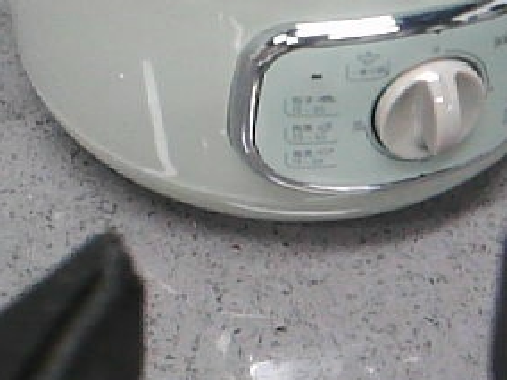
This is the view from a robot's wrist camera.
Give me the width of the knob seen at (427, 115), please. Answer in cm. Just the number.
3.8

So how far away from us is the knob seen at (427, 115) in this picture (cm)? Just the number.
27.7

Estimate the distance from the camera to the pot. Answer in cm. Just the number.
27.1

